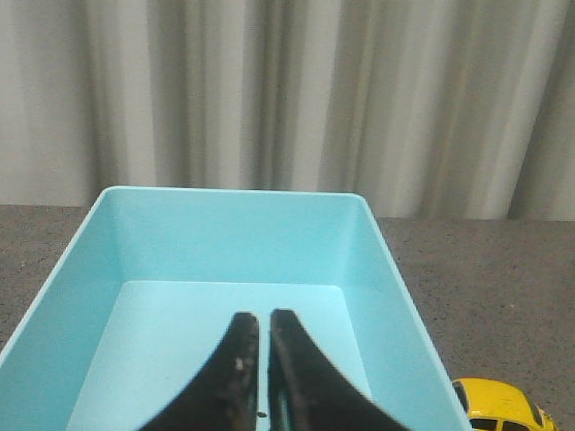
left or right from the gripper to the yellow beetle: Right.
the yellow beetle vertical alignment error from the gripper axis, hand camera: 18 cm down.
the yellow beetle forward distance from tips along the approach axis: 18 cm.
